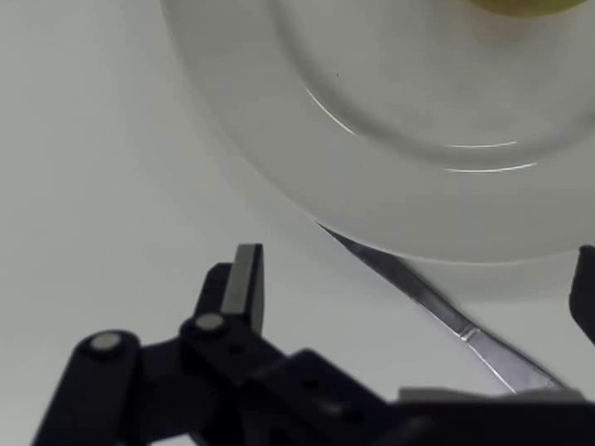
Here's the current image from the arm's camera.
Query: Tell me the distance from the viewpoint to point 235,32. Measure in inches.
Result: 8.8 in.
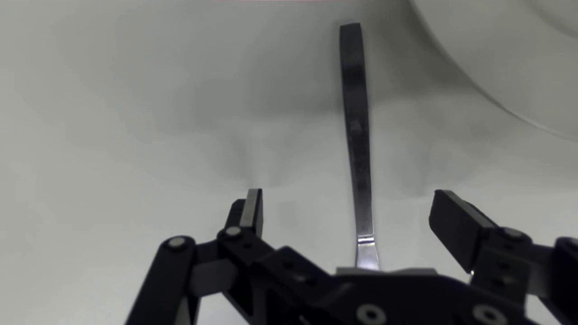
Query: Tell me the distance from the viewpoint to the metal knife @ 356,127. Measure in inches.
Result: 6.2 in.
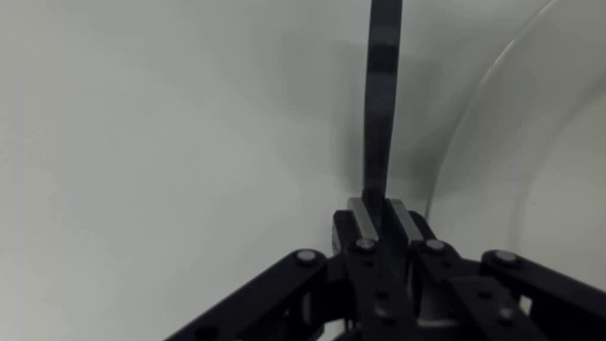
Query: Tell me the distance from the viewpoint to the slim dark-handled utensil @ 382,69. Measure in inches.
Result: 5.8 in.
